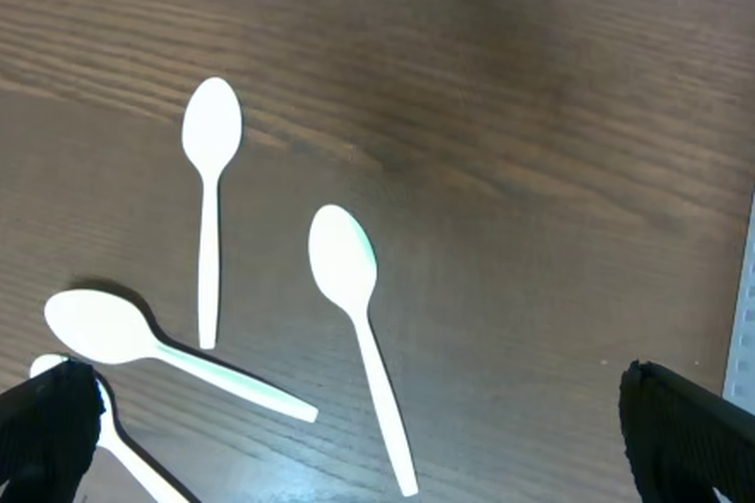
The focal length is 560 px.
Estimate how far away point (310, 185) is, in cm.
34.3
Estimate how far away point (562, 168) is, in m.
0.336
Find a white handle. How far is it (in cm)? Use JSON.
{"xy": [230, 380], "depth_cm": 32.3}
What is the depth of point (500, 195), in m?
0.335
